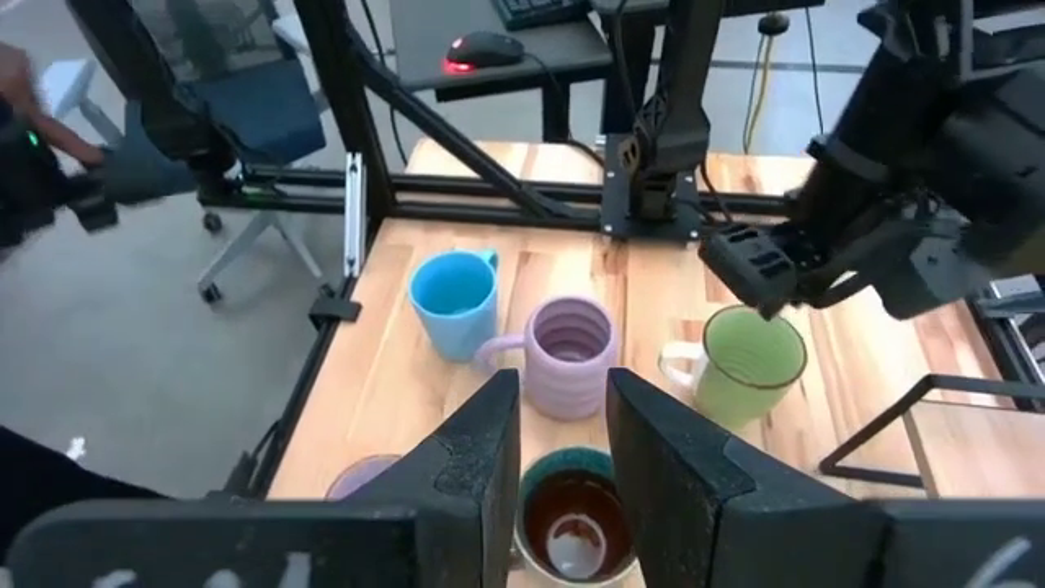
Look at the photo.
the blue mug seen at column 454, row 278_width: 0.09 m
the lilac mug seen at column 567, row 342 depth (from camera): 0.53 m
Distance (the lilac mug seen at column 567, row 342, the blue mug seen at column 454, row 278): 0.14 m
